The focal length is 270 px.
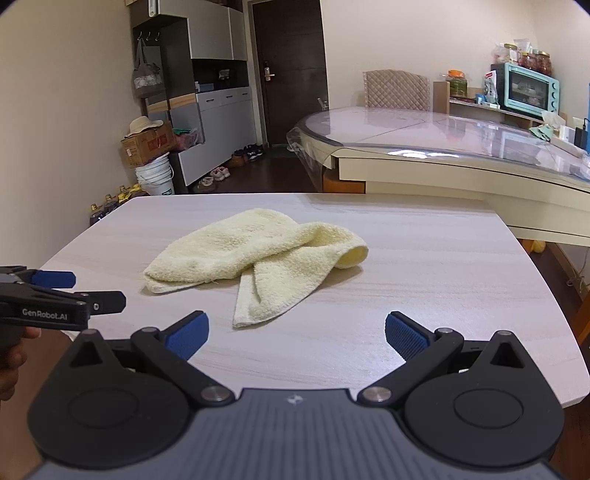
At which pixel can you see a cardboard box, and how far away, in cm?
[148, 144], 174.7 cm

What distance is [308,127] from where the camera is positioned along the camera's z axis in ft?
2.018

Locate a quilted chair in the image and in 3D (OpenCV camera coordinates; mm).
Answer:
[396, 89], at (637, -1017, 1422)

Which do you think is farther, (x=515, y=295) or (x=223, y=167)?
(x=223, y=167)

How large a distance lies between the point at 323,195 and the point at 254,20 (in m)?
3.627

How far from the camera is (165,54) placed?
1877 millimetres

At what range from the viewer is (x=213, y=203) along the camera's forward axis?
51.0 cm

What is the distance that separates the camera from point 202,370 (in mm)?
210

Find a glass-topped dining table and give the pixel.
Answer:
(443, 137)

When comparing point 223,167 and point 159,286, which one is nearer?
point 159,286

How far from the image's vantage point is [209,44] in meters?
2.078

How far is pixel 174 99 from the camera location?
212.3 centimetres

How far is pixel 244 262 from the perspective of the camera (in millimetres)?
291

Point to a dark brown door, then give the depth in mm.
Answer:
(290, 70), 2924 mm

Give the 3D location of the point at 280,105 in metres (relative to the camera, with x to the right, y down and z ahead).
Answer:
(-0.191, -1.889, 3.205)

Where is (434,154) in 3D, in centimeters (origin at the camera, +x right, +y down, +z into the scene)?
(23.4, -16.2, 39.8)

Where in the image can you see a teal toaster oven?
(527, 87)

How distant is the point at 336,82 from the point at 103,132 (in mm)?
1752

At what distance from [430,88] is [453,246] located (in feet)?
5.414

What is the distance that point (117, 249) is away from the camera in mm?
397

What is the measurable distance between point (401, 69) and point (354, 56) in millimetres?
323

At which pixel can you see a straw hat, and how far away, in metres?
(142, 124), 1.733 metres
